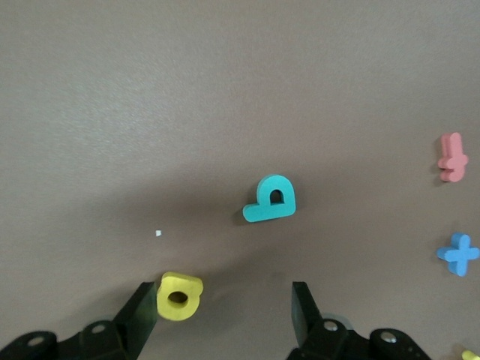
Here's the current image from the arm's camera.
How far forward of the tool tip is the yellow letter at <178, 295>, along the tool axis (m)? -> 0.008 m or so.
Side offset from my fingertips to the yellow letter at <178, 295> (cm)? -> Roughly 2.8 cm to the left.
